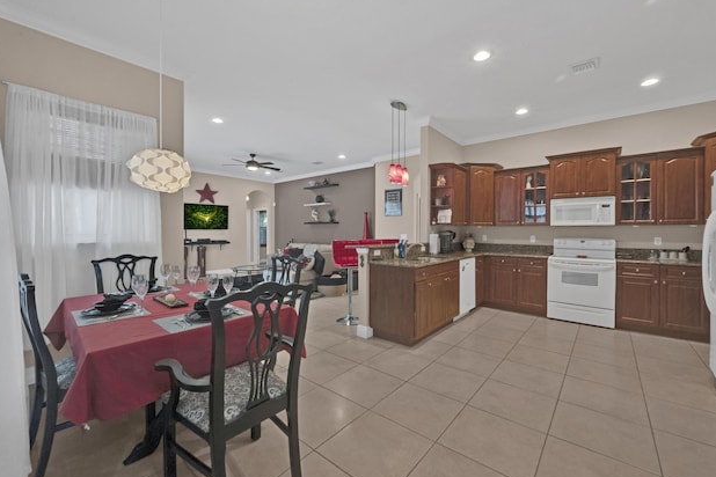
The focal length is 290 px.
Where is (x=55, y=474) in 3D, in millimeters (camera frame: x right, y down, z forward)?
(-1634, 1274, 1612)

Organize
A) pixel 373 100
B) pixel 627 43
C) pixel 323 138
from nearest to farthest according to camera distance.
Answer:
pixel 627 43 < pixel 373 100 < pixel 323 138

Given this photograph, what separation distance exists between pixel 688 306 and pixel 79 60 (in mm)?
6855

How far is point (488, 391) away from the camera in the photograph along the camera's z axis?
7.94 ft

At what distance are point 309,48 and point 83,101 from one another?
6.83 feet

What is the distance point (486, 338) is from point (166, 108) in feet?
14.8

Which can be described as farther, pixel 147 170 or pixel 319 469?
pixel 147 170

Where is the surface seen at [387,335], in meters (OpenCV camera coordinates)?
(0.37, 1.17, 3.56)

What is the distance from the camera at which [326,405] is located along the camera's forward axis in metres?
2.27

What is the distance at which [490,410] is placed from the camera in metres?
2.18

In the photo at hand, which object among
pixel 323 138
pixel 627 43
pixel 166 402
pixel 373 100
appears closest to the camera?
pixel 166 402

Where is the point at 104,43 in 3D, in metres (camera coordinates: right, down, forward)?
(-2.31, -1.78, 2.74)

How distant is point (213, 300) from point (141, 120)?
2795mm

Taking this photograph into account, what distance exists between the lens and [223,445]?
1.31 metres

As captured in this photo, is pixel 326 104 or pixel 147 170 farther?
pixel 326 104

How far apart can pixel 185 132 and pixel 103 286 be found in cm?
349

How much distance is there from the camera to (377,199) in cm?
703

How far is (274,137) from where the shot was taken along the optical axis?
5.55 m

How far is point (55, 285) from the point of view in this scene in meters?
2.54

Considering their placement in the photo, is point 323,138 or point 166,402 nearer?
point 166,402

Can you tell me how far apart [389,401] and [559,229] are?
13.2 feet

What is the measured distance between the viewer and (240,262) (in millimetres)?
9131

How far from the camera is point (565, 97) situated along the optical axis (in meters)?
3.73
